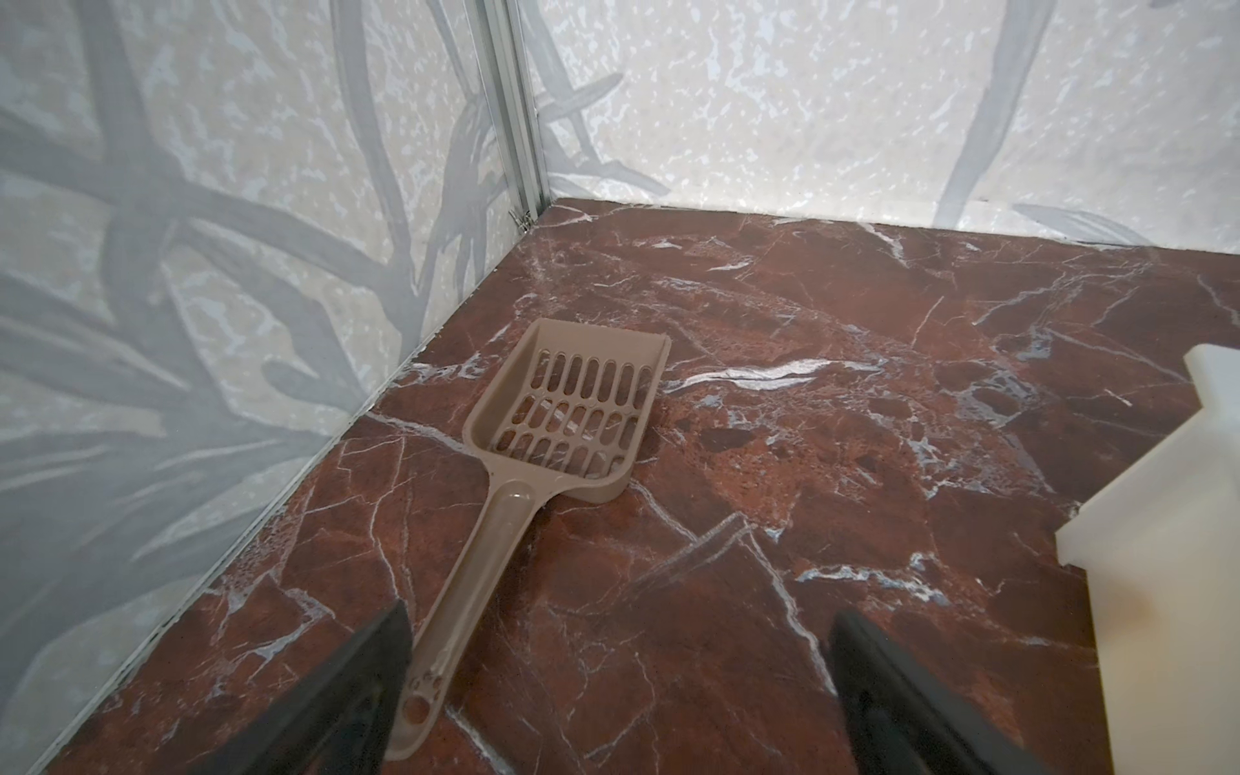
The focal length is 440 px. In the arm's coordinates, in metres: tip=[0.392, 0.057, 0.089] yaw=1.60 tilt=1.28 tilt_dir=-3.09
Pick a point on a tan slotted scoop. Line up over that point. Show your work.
Tan slotted scoop: pixel (571, 415)
Going straight down, the gripper lands at: (635, 719)
Error right in the image ~ -0.030 m
Error up in the image ~ 0.131 m
Image right, in the arm's axes = (cos(yaw), sin(yaw)) = (cos(1.60), sin(1.60)) = (-0.029, 1.000)
Image up, in the arm's axes = (-sin(yaw), cos(yaw)) = (-1.000, -0.029)
Move = error right * image right + error up * image up = -0.030 * (-0.029, 1.000) + 0.131 * (-1.000, -0.029) = (-0.130, -0.034) m
Goal = tip + move = (0.392, 0.057) + (-0.130, -0.034) = (0.262, 0.023) m
Length of the move = sqrt((-0.130)**2 + (-0.034)**2) = 0.134 m
Lined up already (within 0.02 m)? 0.134 >= 0.02, so no
